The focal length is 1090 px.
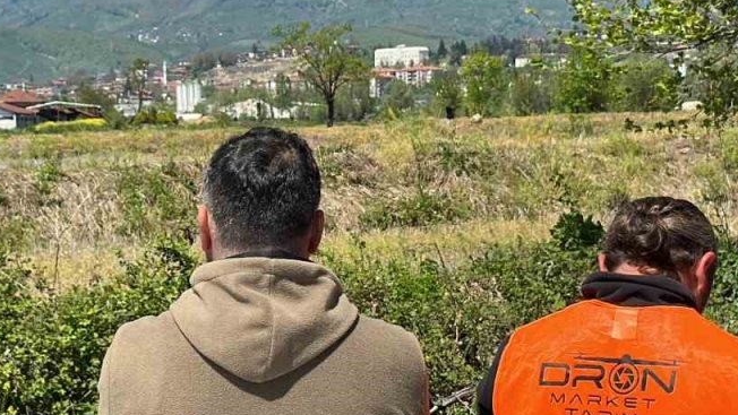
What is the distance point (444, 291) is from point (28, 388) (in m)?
3.89

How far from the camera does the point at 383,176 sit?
2259 cm

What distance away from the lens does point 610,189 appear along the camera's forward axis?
20910mm

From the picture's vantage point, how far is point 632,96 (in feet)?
41.7

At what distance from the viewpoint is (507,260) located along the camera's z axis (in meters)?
10.9

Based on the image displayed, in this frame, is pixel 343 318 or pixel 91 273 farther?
pixel 91 273

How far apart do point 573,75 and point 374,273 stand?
2.84m

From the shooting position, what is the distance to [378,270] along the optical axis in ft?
34.6

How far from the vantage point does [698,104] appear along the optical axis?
11.4 m

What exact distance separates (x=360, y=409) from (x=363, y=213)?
686 inches

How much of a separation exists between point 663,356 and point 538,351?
13.5 inches

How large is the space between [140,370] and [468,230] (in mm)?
14401

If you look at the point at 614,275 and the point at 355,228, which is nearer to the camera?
the point at 614,275

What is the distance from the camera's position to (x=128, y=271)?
9672 millimetres

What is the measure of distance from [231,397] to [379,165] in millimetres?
20298

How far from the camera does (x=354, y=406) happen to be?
9.34 feet

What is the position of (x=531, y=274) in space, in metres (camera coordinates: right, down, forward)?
(1.54, 0.63, 10.50)

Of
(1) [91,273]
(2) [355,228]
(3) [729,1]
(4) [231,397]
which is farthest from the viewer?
(2) [355,228]

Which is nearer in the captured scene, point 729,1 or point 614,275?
point 614,275

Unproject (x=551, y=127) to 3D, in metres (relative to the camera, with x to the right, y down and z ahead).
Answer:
(5.44, -2.40, 32.89)

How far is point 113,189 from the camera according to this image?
21.0 m

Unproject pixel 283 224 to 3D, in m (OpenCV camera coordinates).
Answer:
(-0.23, 0.05, 2.95)

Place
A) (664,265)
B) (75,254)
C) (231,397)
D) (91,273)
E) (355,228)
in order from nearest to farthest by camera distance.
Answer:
1. (231,397)
2. (664,265)
3. (91,273)
4. (75,254)
5. (355,228)
